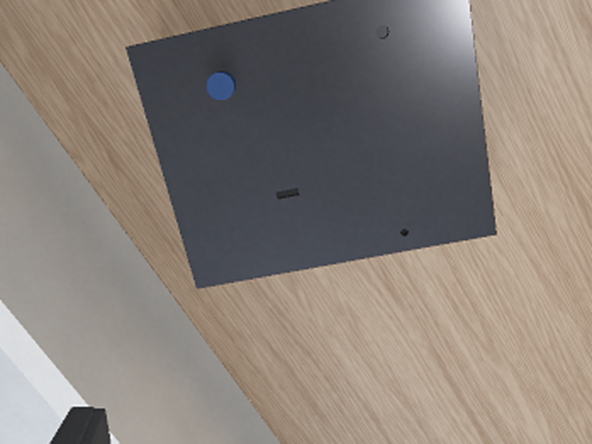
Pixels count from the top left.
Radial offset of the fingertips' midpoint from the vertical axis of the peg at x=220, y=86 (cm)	7.0 cm
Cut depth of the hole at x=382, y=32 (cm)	0.8 cm
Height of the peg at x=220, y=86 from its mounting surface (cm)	0.9 cm
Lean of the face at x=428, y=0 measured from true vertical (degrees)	90 degrees
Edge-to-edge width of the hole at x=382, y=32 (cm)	0.7 cm
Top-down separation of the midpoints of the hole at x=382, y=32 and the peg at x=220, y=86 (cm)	9.3 cm
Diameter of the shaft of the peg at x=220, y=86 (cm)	1.5 cm
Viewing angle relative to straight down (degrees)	19 degrees
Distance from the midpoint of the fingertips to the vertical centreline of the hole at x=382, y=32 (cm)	6.0 cm
